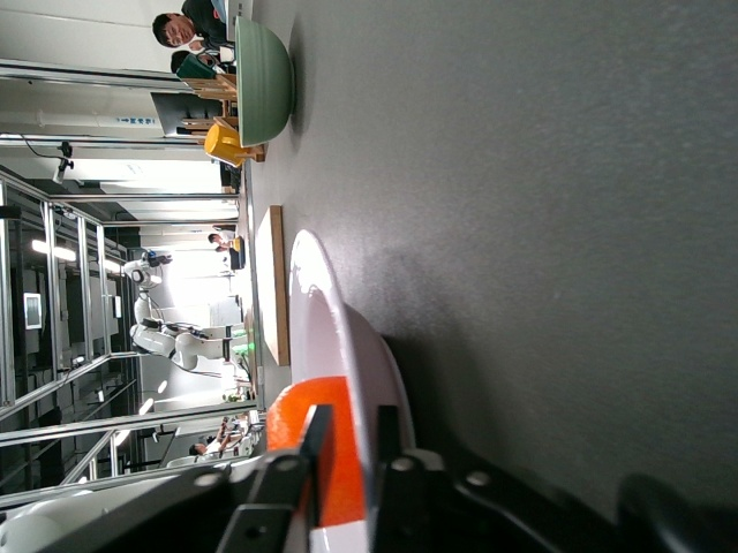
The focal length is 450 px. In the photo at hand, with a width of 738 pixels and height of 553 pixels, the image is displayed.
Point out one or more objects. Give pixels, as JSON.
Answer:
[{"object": "orange", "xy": [338, 463]}, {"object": "plate", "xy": [328, 312]}]

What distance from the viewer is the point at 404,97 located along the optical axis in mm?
194

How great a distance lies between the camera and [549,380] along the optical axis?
114mm

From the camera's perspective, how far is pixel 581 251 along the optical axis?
101 mm

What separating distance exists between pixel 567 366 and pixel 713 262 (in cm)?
4.2

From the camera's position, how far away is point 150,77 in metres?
1.336

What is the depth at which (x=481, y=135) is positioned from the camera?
138mm

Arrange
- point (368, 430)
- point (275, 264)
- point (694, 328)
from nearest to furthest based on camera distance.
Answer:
point (694, 328) < point (368, 430) < point (275, 264)

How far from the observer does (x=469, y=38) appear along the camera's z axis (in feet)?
0.462

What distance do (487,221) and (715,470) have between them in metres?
0.083

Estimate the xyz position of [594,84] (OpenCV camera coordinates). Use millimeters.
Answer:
(48, -42, 95)

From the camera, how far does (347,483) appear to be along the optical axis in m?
0.165

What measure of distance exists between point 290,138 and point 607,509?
0.496 meters

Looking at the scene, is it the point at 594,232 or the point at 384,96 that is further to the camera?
the point at 384,96

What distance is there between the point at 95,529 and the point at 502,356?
0.110 meters

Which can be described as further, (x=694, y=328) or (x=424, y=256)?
(x=424, y=256)

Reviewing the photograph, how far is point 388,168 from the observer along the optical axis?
21.8 centimetres

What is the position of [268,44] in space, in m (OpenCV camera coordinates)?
(-0.104, -0.234, 0.442)
